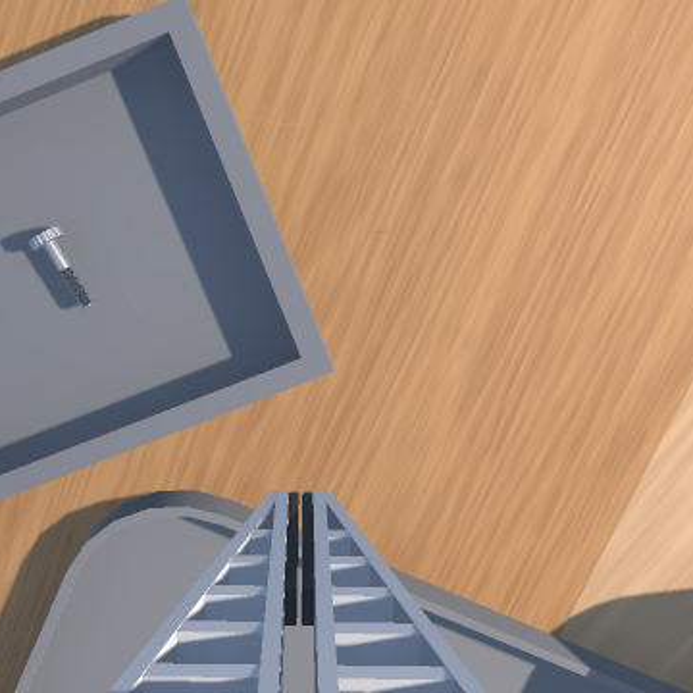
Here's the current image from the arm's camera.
- Estimate the straight-line distance from the gripper tips to the bolt at column 60, row 260.
[A] 11.2 cm
[B] 5.9 cm
[C] 21.3 cm
[D] 3.1 cm
- A
- what sideways move puts the gripper in line with the spot at column 6, row 676?
[A] 9.8 cm left
[B] 9.8 cm right
- A
- What's the left/right, up/down, in/out move that gets the jaws onto the spot at column 680, row 203?
[A] 11.2 cm left, then 5.1 cm down, then 9.5 cm forward
[B] 11.2 cm left, then 5.1 cm up, then 9.5 cm forward
[C] 11.2 cm right, then 5.1 cm down, then 9.5 cm forward
[D] 11.2 cm right, then 5.1 cm up, then 9.5 cm forward
- D
- In the direction the gripper is pointing, how far off is the spot at column 6, row 676?
[A] 8.3 cm
[B] 12.6 cm
- A
